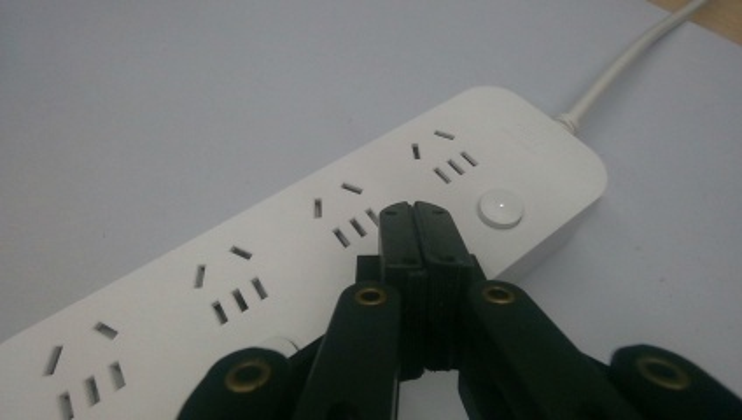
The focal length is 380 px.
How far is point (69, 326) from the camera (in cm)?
11.0
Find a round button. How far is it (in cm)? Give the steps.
Position in the image: (501, 209)
Opposite edges: (478, 209), (524, 209)
Apparent size = 524 - 478 = 46 px
Actual size: about 1.5 cm
Depth = focal length * actual size / apparent size = 380 * 1.5 / 46 = 12.4 cm
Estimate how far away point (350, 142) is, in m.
0.188
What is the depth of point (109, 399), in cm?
9.9
